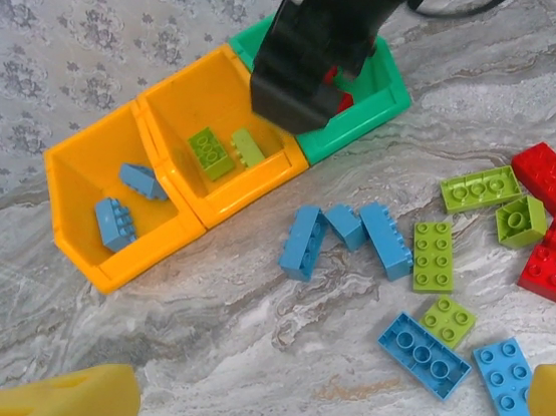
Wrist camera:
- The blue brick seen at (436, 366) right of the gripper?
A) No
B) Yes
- B
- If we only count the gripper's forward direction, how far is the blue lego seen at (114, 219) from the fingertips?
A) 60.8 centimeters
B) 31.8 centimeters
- B
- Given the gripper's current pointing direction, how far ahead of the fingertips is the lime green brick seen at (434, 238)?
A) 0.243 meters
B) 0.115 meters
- A
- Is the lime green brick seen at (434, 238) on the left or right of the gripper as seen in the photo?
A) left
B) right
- B
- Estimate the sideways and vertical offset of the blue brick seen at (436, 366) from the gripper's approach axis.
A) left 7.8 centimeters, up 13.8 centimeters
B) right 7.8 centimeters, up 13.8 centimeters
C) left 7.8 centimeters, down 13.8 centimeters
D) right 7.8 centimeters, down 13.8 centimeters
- D
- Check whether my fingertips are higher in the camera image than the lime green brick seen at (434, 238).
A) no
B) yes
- A
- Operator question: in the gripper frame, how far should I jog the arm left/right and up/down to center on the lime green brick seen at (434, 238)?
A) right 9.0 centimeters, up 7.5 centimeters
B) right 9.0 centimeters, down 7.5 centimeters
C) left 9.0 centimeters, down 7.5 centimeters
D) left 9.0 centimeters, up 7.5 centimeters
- B
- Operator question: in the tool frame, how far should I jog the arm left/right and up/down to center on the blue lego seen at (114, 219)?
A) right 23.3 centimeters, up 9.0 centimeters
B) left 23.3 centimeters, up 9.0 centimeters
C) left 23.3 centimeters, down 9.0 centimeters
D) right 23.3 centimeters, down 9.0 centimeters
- C
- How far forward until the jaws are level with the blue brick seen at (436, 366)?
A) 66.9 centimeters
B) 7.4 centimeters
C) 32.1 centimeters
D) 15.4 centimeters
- D
